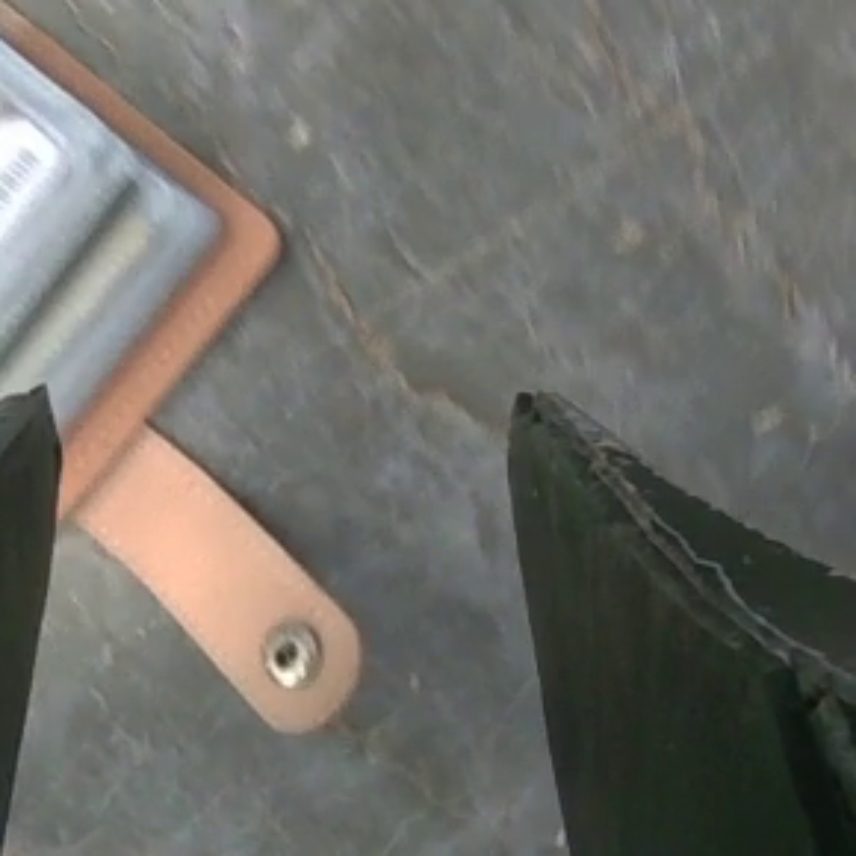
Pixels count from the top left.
**What's the depth to the strap at (270,627)?**
0.222 m

**What gripper opening do I need for the strap at (270,627)?**
0.022 m

**Tell me the actual length of the strap at (270,627).**
0.057 m

